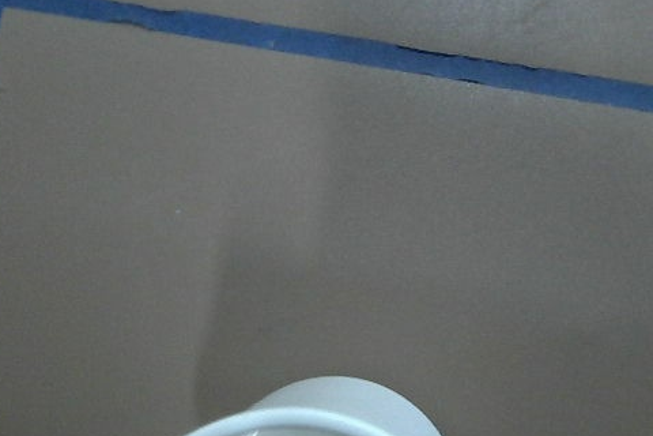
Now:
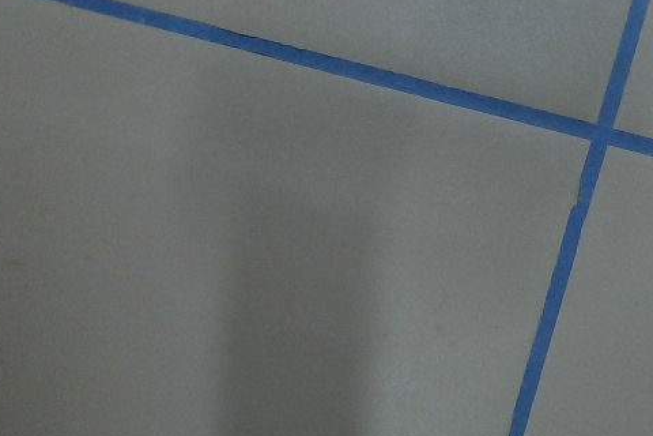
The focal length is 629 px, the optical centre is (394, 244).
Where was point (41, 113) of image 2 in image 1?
[108, 205]
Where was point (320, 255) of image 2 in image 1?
[601, 406]
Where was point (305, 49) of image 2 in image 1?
[542, 68]
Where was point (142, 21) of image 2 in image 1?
[270, 45]
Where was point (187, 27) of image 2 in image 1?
[345, 50]
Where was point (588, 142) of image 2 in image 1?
out of view
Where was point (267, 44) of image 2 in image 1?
[479, 65]
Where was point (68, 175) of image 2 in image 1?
[157, 303]
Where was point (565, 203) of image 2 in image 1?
out of view
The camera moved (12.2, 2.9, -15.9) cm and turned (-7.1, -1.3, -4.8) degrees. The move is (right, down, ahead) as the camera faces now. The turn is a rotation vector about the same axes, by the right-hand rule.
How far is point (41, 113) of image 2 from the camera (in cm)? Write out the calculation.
In image 1: (108, 205)
Lens distortion: small
Corrected for the turn = (108, 205) rotated by (7.1, 1.3, 4.8) degrees = (128, 103)
Shift in x = 128 − 41 = 87 px
Pixels from centre = 128 − 394 = -266 px
Depth = (focal length × move right − pixels from centre × move ahead) ÷ shift = (629 × 12.2 − (-266) × (-15.9)) ÷ 87 = (7673.8 − 4229.4) ÷ 87 = 3444.4 ÷ 87 = 39.6 cm
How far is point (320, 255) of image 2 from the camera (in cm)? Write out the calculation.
In image 1: (601, 406)
Lens distortion: small
Corrected for the turn = (601, 406) rotated by (7.1, 1.3, 4.8) degrees = (601, 343)
Shift in x = 601 − 320 = 281 px
Pixels from centre = 601 − 394 = 207 px
Depth = (focal length × move right − pixels from centre × move ahead) ÷ shift = (629 × 12.2 − 207 × (-15.9)) ÷ 281 = (7673.8 − (-3291.3)) ÷ 281 = 10965.1 ÷ 281 = 39.0 cm
